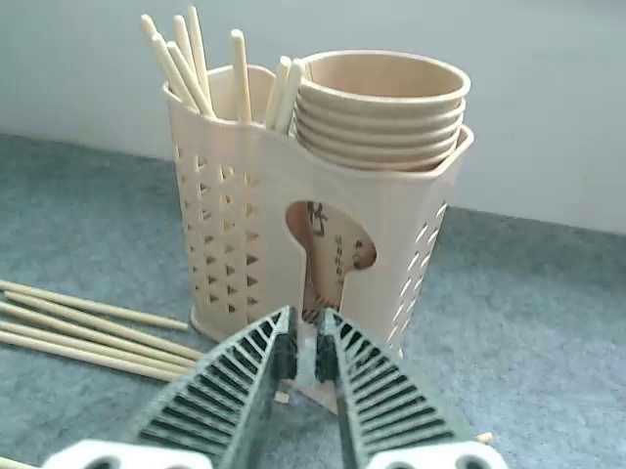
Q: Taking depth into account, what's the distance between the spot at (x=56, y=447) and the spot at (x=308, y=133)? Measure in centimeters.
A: 20.7 centimeters
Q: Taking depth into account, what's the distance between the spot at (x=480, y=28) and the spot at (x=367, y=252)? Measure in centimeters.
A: 29.0 centimeters
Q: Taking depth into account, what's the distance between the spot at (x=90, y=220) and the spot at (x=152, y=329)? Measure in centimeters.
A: 15.4 centimeters
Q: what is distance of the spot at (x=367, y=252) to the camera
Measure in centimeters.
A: 20.4 centimeters
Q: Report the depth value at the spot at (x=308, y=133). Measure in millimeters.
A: 183 millimeters
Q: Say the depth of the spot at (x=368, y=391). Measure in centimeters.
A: 9.4 centimeters
